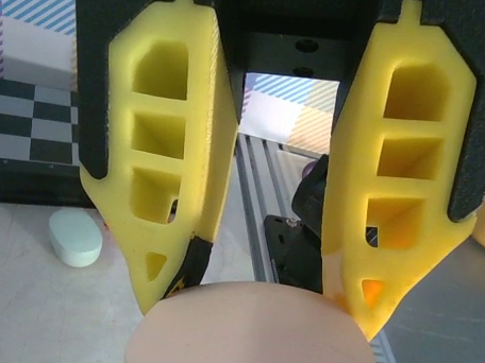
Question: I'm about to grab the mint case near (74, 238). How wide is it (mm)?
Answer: About 43 mm.

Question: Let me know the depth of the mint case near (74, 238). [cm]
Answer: About 37 cm.

